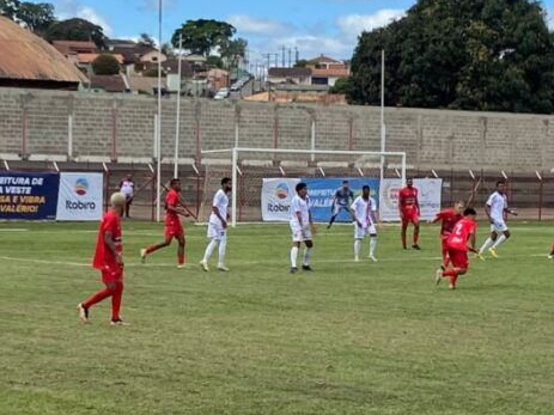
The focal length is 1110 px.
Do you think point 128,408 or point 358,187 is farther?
point 358,187

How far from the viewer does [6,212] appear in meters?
41.7

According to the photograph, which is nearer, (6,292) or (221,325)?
(221,325)

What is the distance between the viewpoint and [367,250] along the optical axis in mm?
30332

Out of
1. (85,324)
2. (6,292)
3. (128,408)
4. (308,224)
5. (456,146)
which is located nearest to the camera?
(128,408)

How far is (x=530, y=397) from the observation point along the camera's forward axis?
987 cm

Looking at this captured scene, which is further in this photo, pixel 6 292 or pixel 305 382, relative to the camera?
pixel 6 292

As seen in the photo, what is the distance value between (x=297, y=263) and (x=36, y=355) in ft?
45.1

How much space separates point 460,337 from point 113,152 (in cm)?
4980

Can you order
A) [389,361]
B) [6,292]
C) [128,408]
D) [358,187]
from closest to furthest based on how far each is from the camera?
[128,408], [389,361], [6,292], [358,187]

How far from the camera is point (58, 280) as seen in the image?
20.3 m

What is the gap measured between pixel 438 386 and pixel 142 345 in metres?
3.77

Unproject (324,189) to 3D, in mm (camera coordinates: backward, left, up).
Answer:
(-46551, -2001, 750)

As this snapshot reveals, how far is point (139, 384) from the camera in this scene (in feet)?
33.3

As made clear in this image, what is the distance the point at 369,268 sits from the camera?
24640 millimetres

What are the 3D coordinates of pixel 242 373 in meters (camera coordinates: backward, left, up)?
(-10.85, 0.34, -1.61)

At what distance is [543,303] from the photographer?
17.8 metres

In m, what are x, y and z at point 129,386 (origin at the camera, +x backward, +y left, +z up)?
(-10.03, 1.32, -1.60)

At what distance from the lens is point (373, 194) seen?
46.2 meters

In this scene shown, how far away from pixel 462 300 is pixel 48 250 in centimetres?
1394

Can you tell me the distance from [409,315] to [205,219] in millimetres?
31059

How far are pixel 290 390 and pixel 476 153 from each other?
63.8m

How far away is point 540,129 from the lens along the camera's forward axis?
2911 inches
